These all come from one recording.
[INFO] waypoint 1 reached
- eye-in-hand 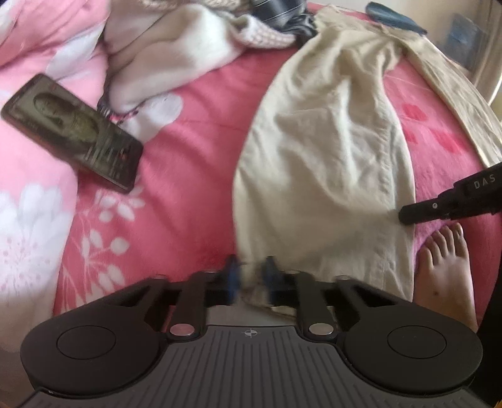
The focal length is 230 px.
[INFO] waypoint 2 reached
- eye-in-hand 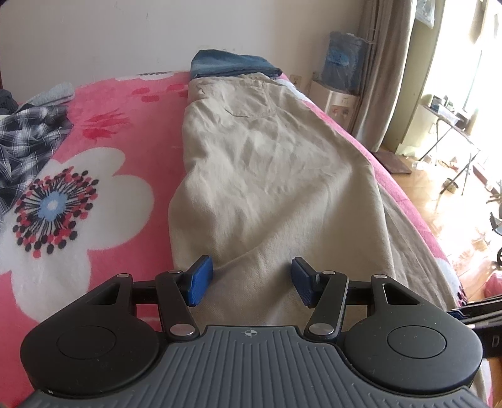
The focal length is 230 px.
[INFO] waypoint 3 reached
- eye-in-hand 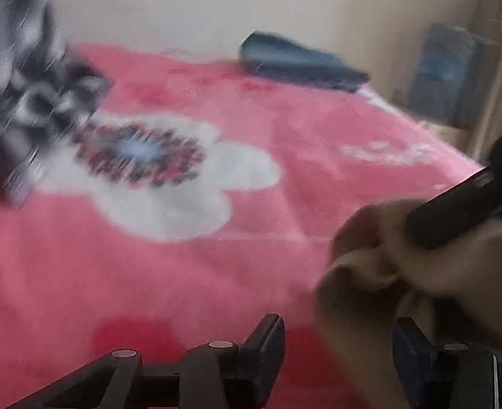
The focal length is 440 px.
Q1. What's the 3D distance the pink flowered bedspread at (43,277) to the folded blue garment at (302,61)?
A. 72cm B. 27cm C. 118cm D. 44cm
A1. A

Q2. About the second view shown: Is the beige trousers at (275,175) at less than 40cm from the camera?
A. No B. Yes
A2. B

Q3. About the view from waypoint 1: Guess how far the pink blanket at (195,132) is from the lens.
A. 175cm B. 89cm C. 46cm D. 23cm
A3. D

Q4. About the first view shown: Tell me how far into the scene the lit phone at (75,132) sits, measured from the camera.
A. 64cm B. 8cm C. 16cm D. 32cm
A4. C

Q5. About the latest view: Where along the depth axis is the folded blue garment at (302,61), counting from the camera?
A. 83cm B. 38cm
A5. A

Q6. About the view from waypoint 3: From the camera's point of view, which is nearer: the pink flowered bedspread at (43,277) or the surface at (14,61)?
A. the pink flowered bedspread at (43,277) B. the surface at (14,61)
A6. A

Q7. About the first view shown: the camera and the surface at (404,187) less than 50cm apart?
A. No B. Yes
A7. B

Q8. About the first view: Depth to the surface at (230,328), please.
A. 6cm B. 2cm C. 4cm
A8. A

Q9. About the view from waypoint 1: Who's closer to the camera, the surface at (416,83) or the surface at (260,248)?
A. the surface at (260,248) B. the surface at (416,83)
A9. A

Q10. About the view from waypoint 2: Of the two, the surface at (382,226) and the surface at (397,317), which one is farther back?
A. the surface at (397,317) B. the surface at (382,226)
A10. B

